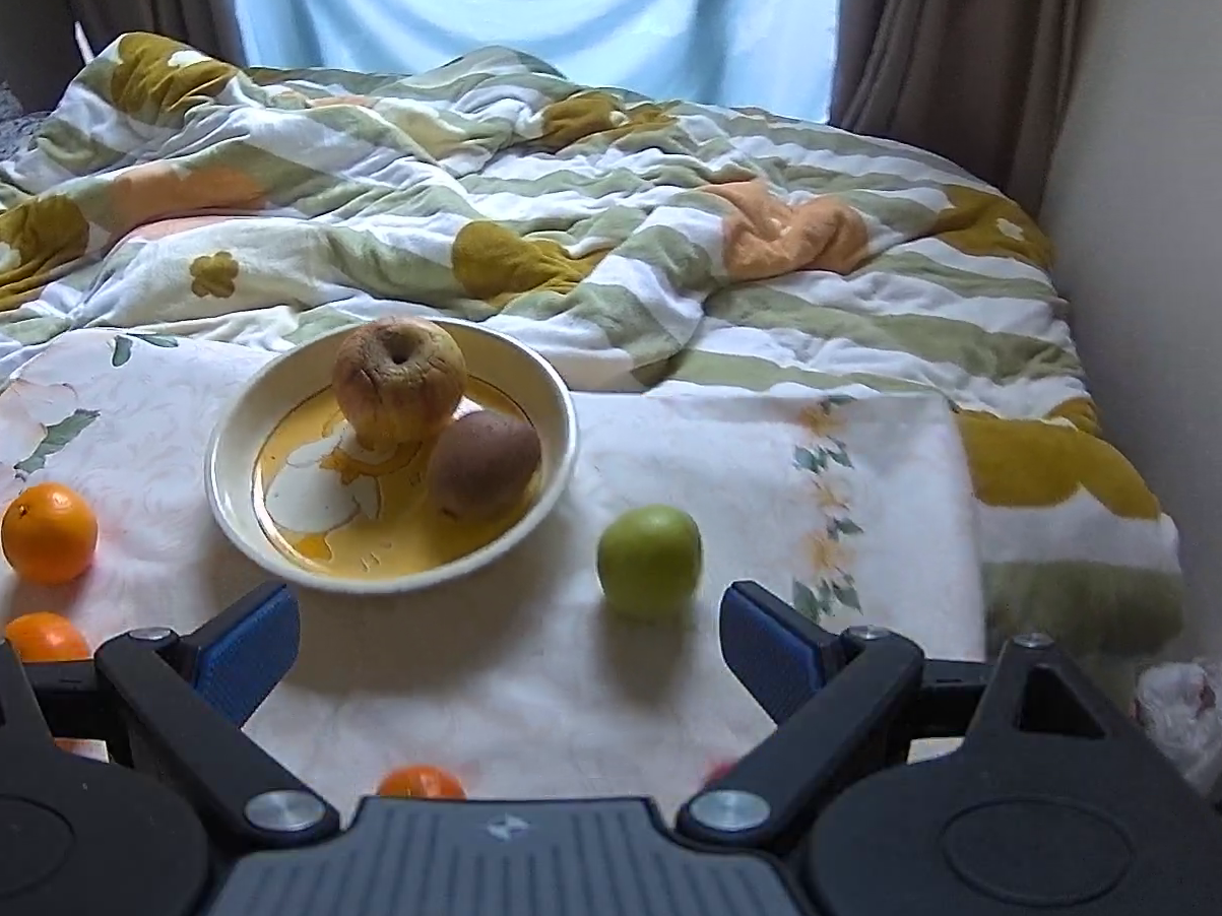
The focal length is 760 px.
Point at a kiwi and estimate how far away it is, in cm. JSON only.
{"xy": [485, 459], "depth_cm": 35.6}
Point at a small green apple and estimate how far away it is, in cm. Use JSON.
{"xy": [648, 555], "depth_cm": 31.2}
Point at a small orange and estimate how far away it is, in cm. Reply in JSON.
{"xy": [50, 527], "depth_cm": 33.5}
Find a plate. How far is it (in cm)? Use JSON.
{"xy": [513, 377], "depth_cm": 42.8}
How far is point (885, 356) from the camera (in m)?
0.720
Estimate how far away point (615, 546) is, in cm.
32.2
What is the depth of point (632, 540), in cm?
31.8
